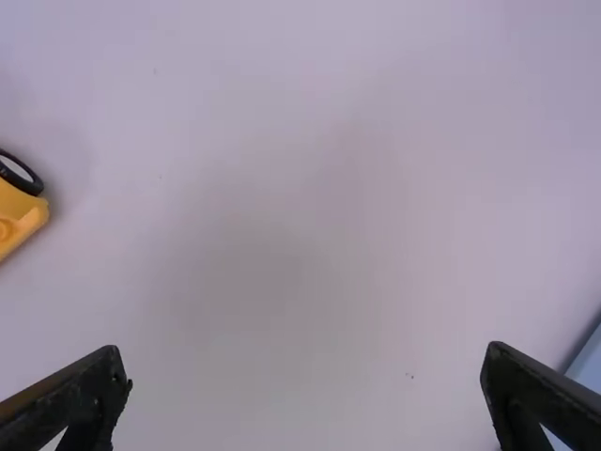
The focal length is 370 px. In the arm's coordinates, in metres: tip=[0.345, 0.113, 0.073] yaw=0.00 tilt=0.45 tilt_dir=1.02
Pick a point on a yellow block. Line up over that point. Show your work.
Yellow block: pixel (23, 211)
Spot straight below the gripper: (255, 279)
Offset right in the image ≈ -0.100 m
Offset up in the image ≈ 0.040 m
Image right, in the arm's axes = (cos(yaw), sin(yaw)) = (cos(0.00), sin(0.00)) = (1.000, 0.000)
Image up, in the arm's axes = (-sin(yaw), cos(yaw)) = (0.000, 1.000)
Move = offset right · image right + offset up · image up = -0.100 · (1.000, 0.000) + 0.040 · (0.000, 1.000) = (-0.100, 0.040) m
Target = tip + move = (0.345, 0.113) + (-0.100, 0.040) = (0.245, 0.153) m
Length of the move = √((-0.100)² + 0.040²) = 0.108 m
Lined up before the move (within 0.02 m)? 0.108 ≥ 0.02, so no
